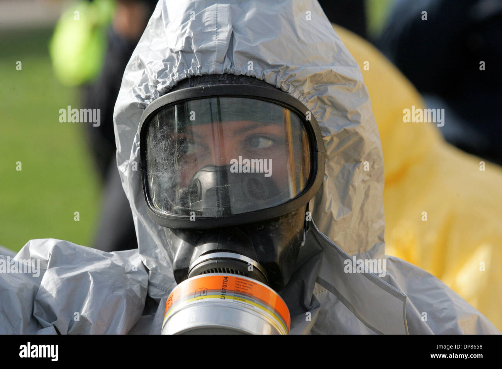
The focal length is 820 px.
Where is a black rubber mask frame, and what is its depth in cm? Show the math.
Position in the image: (236, 93)
Endpoints: (141, 163), (323, 146)
Apparent span = sqrt((323 - 141)**2 + (163 - 146)**2) = 183 px
Actual span ~ 17.7 cm
Depth = focal length * actual span / apparent span = 820 * 17.7 / 183 = 79.3 cm
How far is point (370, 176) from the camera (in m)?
0.884
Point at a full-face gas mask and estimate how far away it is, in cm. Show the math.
Position in the image: (230, 198)
Endpoints: (226, 74), (230, 331)
Apparent span = sqrt((230 - 226)**2 + (331 - 74)**2) = 257 px
Actual span ~ 24.7 cm
Depth = focal length * actual span / apparent span = 820 * 24.7 / 257 = 78.8 cm
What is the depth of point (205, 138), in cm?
78.7
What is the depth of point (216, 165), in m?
0.783
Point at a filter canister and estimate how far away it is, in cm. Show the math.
Position in the image: (224, 307)
Endpoints: (166, 305), (289, 310)
Apparent span = sqrt((289 - 166)**2 + (310 - 305)**2) = 123 px
Actual span ~ 10.7 cm
Depth = focal length * actual span / apparent span = 820 * 10.7 / 123 = 71.3 cm
